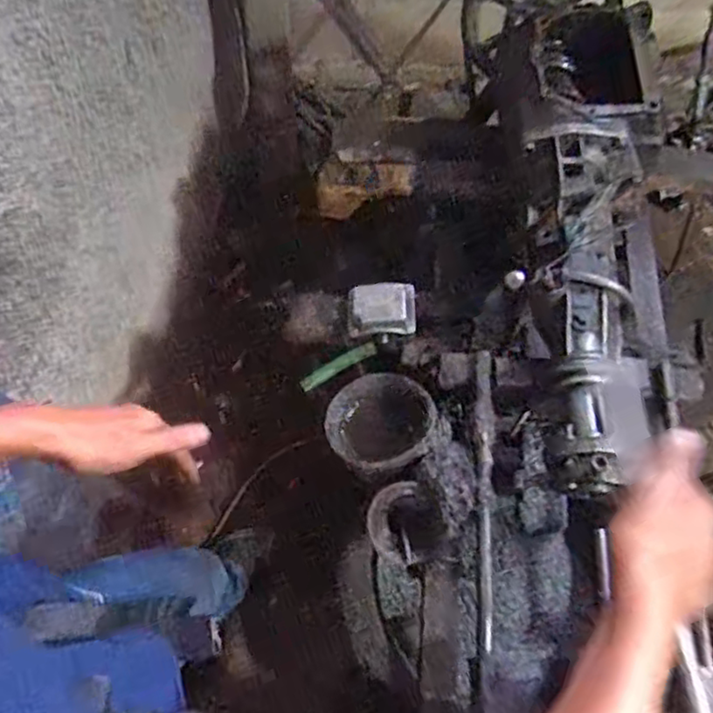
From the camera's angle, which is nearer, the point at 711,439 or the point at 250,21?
the point at 711,439

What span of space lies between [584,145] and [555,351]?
261 millimetres

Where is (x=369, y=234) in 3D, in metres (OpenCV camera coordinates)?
(0.032, -0.311, 1.676)

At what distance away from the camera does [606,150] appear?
2.608ft

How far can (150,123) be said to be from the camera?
4.218 ft

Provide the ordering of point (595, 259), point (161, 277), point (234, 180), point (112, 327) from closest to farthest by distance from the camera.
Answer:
point (595, 259) → point (112, 327) → point (161, 277) → point (234, 180)

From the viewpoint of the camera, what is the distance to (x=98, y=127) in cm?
110.2

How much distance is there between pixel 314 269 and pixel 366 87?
620 millimetres

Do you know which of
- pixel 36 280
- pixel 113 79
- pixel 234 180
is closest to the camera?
pixel 36 280

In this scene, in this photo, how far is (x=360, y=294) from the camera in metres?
0.857

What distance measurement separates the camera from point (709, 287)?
166.1 cm

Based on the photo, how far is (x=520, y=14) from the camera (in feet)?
2.872

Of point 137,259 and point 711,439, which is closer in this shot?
point 137,259

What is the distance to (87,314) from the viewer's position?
1154mm

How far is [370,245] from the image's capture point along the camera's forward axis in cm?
167.9

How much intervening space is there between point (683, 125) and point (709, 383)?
65.7cm

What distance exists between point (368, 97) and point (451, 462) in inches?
57.75

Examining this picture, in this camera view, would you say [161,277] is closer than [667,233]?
Yes

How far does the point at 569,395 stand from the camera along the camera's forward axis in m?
0.691

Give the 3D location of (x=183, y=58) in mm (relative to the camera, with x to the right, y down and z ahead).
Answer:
(-372, -642, 1418)

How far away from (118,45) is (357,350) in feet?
2.316

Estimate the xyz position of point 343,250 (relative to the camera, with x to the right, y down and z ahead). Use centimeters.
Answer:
(-3.3, -27.4, 169.5)

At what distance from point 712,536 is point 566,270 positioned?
0.353m
